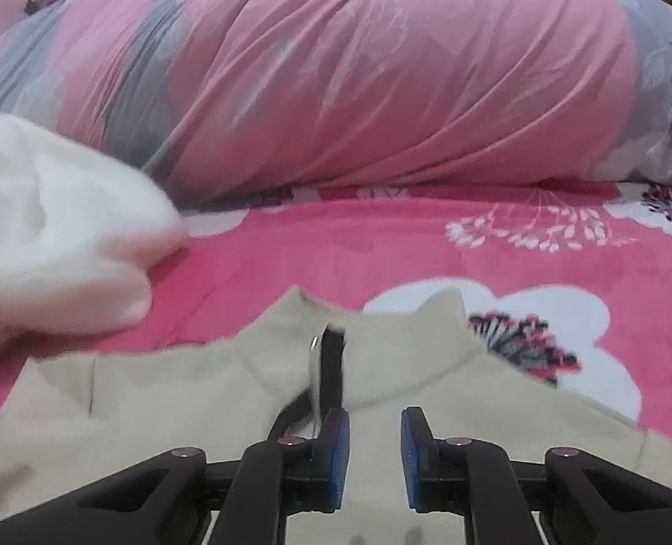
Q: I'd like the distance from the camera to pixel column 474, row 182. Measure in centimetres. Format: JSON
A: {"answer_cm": 57.2}
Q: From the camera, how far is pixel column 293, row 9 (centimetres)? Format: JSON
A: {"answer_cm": 50.1}
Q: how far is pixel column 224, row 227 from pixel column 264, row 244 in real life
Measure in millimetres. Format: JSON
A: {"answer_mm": 85}
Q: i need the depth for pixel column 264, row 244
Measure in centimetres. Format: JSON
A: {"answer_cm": 53.5}
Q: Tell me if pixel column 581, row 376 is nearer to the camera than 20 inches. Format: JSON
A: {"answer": true}
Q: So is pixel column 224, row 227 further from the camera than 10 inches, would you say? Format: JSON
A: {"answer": true}
